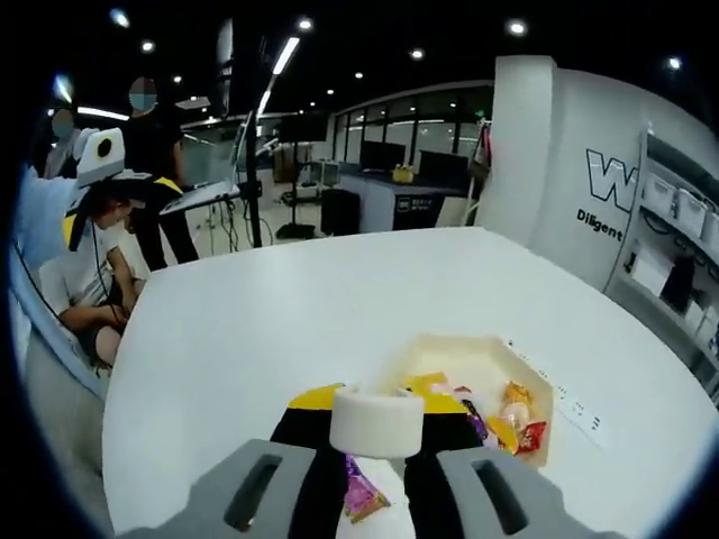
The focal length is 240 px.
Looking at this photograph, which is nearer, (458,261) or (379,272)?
(379,272)

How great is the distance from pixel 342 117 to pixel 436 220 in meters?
4.52

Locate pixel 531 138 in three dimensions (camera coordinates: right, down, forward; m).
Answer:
(1.523, -1.351, 1.585)

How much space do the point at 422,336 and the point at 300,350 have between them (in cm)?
15.8

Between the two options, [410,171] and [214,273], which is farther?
[410,171]

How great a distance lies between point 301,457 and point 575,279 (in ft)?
3.00

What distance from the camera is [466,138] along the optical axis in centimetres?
286.0

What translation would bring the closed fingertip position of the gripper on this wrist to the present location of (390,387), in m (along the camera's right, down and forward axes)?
(0.007, 0.057, 0.102)

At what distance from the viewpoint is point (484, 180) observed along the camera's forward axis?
2.15m

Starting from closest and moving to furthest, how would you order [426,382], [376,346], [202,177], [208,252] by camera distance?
[426,382], [376,346], [208,252], [202,177]

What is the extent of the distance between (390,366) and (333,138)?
19.821 feet

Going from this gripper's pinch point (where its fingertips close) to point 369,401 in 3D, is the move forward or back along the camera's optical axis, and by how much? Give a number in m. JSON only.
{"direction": "back", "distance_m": 0.073}

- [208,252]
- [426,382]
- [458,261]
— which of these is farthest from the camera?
[208,252]

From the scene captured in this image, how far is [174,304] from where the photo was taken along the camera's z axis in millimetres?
323

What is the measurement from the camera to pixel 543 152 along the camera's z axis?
1.54 metres

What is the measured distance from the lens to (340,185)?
2806mm

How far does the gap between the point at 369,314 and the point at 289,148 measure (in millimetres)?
4754

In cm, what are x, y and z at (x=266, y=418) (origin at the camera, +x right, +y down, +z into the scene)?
(-10.9, 14.3, 19.8)

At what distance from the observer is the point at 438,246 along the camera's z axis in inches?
26.47

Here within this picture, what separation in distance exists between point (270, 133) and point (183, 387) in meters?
5.96

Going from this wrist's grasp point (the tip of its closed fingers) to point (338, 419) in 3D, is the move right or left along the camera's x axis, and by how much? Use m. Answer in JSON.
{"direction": "left", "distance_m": 0.020}

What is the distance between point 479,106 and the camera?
2481 mm

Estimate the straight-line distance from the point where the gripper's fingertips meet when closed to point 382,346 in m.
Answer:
0.19

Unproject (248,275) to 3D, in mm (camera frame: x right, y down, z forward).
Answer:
(-251, -9, 436)

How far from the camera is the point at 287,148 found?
396.4 centimetres

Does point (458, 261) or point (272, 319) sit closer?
point (272, 319)

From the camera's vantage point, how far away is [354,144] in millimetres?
5090
